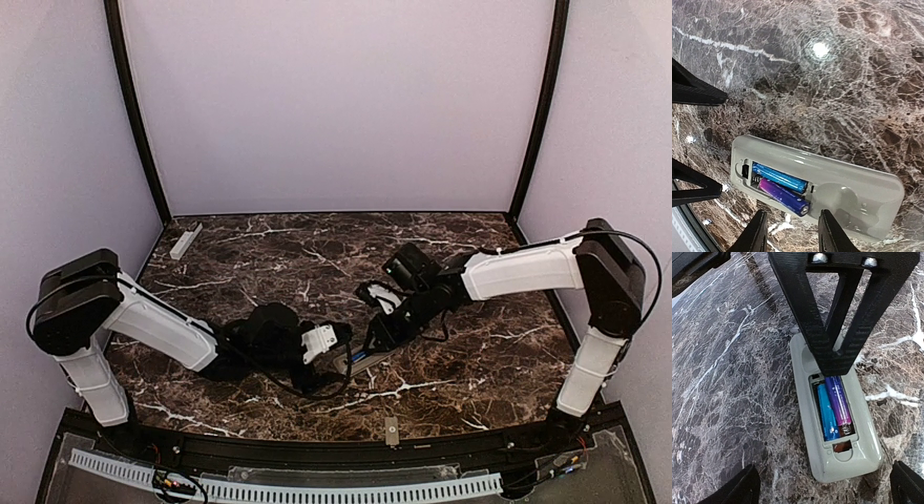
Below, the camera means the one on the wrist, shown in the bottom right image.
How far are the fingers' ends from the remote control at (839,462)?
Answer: ~15 millimeters
